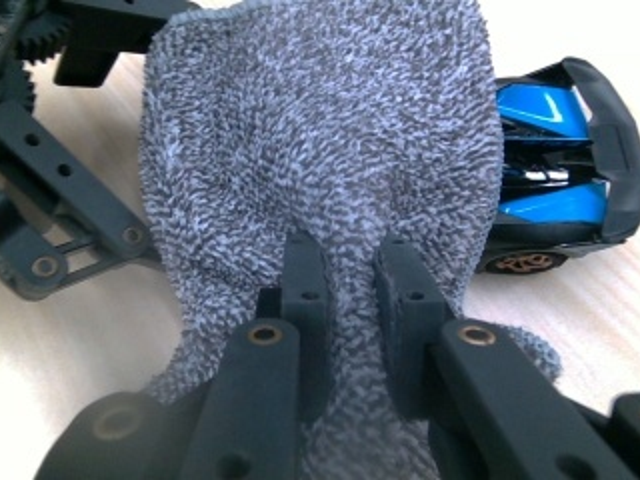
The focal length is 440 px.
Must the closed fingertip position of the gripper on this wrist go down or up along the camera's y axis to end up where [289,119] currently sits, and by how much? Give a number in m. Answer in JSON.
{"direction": "up", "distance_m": 0.037}

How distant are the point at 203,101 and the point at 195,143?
0.60 inches

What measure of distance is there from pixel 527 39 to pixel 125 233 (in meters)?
0.189

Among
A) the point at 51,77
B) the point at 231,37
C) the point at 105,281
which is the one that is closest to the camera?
the point at 231,37

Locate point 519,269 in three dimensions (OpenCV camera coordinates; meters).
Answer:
(0.066, 0.010, 0.147)

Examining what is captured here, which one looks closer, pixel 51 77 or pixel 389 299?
pixel 389 299

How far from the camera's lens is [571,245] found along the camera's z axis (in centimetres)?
13.2

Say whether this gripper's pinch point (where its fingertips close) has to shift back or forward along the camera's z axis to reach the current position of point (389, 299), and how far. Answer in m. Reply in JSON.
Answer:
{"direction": "back", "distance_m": 0.028}

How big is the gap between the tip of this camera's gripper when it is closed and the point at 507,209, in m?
0.054

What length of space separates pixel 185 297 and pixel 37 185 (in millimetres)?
54

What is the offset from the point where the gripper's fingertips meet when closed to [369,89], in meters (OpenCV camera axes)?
(0.008, -0.045, 0.000)

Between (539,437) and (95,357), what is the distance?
0.143m

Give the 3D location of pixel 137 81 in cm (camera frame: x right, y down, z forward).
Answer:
(-8.5, -7.4, 19.7)

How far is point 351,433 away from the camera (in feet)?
0.270

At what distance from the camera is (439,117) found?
11.2cm

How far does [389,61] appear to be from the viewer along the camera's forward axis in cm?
11.7

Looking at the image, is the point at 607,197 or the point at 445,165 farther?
the point at 607,197

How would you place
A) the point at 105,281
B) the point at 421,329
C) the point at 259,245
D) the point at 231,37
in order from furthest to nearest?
1. the point at 105,281
2. the point at 231,37
3. the point at 259,245
4. the point at 421,329

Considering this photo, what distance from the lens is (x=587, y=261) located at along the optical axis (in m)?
0.155

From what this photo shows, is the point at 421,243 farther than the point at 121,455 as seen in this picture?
Yes

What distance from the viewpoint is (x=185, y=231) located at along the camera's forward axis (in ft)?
0.333

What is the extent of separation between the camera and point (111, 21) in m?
0.134

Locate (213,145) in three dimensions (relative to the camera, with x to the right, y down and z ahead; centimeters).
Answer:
(-2.9, -2.6, 11.6)

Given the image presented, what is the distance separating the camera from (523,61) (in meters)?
0.192

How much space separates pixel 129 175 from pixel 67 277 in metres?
0.080

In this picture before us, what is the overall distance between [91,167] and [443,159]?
0.145 metres

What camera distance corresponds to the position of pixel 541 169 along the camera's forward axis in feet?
0.452
